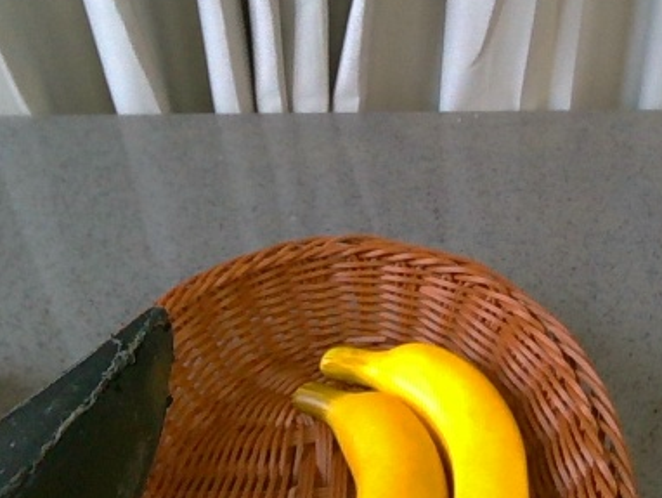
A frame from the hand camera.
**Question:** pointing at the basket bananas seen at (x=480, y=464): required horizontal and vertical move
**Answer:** Right 2.4 cm / down 17.3 cm

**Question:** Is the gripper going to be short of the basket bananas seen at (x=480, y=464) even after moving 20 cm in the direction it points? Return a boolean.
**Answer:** False

